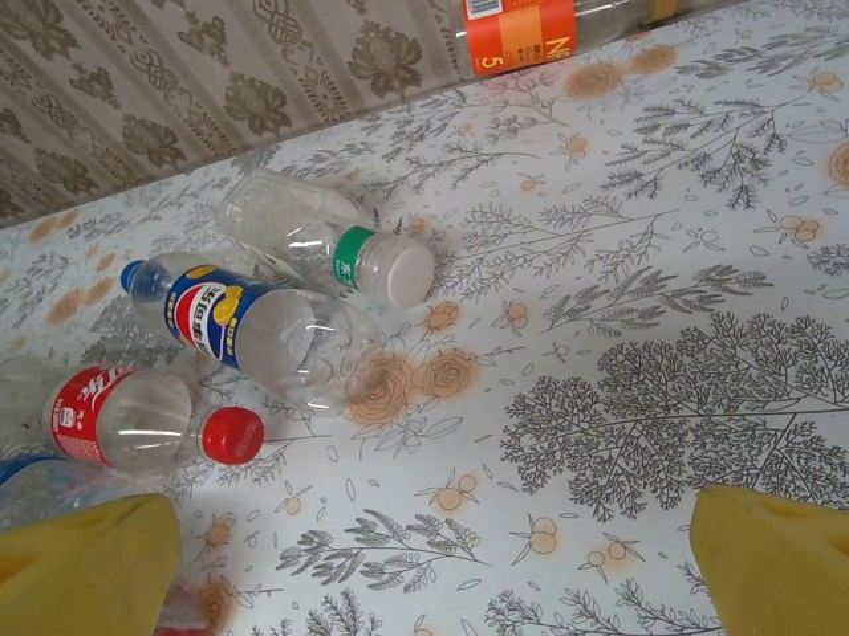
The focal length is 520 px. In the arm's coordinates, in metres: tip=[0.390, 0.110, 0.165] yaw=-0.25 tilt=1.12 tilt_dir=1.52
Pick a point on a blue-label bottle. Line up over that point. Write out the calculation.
Blue-label bottle: at (254, 333)
Where the gripper would land: (575, 612)
Offset right in the picture ≈ -0.134 m
Offset up in the picture ≈ 0.130 m
Picture right, in the arm's axes = (cos(yaw), sin(yaw)) = (cos(-0.25), sin(-0.25)) = (0.969, -0.247)
Picture up, in the arm's axes = (-sin(yaw), cos(yaw)) = (0.247, 0.969)
Move = offset right × picture right + offset up × picture up = -0.134 × (0.969, -0.247) + 0.130 × (0.247, 0.969) = (-0.098, 0.159) m
Goal = tip + move = (0.390, 0.110) + (-0.098, 0.159) = (0.292, 0.269) m
Length of the move = √((-0.098)² + 0.159²) = 0.187 m
Lined up before the move (within 0.02 m)? 0.187 ≥ 0.02, so no
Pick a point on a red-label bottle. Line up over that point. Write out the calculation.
Red-label bottle: at (134, 424)
Where the gripper would land: (575, 612)
Offset right in the picture ≈ -0.217 m
Offset up in the picture ≈ 0.097 m
Picture right, in the arm's axes = (cos(yaw), sin(yaw)) = (cos(-0.25), sin(-0.25)) = (0.969, -0.247)
Picture up, in the arm's axes = (-sin(yaw), cos(yaw)) = (0.247, 0.969)
Move = offset right × picture right + offset up × picture up = -0.217 × (0.969, -0.247) + 0.097 × (0.247, 0.969) = (-0.186, 0.148) m
Goal = tip + move = (0.390, 0.110) + (-0.186, 0.148) = (0.204, 0.258) m
Length of the move = √((-0.186)² + 0.148²) = 0.238 m
Lined up before the move (within 0.02 m)? 0.238 ≥ 0.02, so no
